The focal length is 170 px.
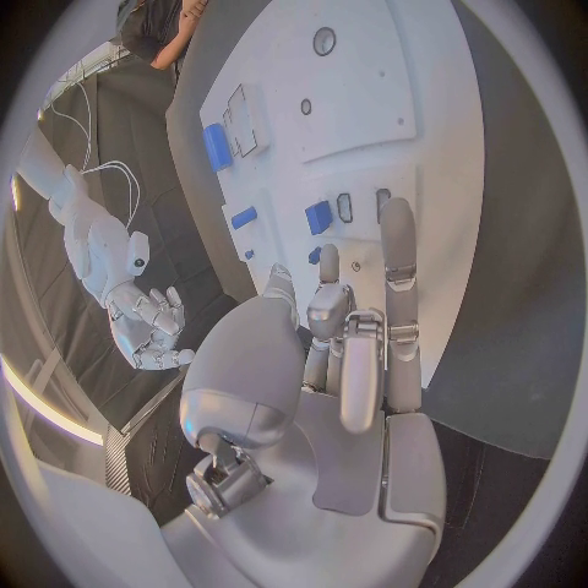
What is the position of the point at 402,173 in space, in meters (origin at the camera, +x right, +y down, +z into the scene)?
(0.078, -0.072, 0.096)

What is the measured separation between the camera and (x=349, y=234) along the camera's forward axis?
0.156 m

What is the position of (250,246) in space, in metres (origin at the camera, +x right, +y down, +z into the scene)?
(-0.088, -0.072, 0.302)

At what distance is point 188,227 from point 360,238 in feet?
3.713

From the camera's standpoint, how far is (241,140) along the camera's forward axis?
0.172 m

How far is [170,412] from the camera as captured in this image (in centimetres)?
80.9

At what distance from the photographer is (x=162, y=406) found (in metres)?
0.856

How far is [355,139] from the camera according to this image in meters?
0.104

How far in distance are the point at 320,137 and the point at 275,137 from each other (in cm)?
6.7

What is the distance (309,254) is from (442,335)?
0.177 meters

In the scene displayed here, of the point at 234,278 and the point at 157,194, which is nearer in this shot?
the point at 234,278

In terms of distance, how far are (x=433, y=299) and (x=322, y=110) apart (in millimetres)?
168

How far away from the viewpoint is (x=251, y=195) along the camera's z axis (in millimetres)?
234

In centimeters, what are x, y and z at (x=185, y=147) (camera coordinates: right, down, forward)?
(-32.2, -34.0, 34.6)

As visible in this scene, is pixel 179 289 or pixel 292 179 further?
pixel 179 289

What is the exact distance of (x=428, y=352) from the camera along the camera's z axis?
0.497 ft

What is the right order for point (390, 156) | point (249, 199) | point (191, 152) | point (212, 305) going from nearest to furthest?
1. point (390, 156)
2. point (249, 199)
3. point (191, 152)
4. point (212, 305)

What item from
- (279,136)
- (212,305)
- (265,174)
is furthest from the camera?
(212,305)

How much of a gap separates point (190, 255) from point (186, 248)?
0.049 m

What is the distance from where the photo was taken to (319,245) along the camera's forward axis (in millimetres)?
199

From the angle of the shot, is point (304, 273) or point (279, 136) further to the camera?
point (304, 273)

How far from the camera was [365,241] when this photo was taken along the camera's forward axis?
15.1 centimetres

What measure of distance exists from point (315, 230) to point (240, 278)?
36.9 centimetres
